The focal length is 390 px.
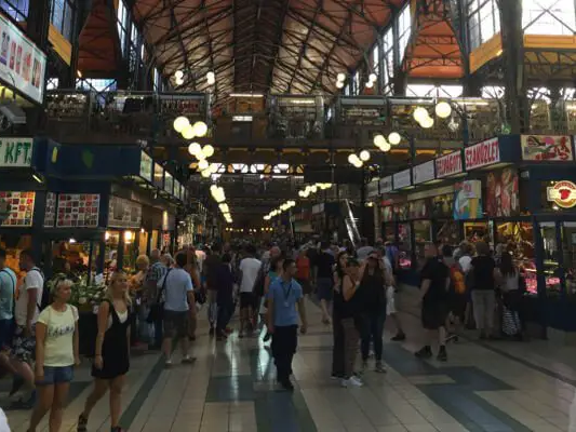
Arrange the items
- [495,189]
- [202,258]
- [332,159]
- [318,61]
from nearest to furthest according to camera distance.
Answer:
[495,189]
[202,258]
[332,159]
[318,61]

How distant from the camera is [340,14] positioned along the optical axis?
92.9 feet

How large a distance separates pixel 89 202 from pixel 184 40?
25.2 m

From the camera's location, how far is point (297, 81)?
39.6 meters

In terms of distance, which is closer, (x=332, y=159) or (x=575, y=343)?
(x=575, y=343)

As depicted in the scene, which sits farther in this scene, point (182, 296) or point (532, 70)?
point (532, 70)

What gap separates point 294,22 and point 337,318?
30.3m

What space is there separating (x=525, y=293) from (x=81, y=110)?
15.7 m

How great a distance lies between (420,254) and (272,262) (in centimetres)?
792

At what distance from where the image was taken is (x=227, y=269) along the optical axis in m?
7.75

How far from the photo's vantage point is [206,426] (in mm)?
4025

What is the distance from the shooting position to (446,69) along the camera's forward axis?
2816 cm

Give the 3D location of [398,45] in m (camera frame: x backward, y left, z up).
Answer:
(-26.00, -7.35, 11.35)

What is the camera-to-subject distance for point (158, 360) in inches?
250

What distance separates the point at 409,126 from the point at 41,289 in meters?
15.2

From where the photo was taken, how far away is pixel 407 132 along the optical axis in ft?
52.9

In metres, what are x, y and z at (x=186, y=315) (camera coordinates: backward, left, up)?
(-6.04, 1.57, -1.54)

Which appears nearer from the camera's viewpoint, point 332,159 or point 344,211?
point 332,159

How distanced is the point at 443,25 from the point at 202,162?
20500mm

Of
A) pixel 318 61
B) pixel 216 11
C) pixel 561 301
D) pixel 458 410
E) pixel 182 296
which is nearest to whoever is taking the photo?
pixel 458 410

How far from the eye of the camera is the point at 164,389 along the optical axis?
505cm

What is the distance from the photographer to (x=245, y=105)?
18655 mm

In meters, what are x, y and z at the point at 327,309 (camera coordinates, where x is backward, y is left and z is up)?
(-9.62, -0.99, -2.30)
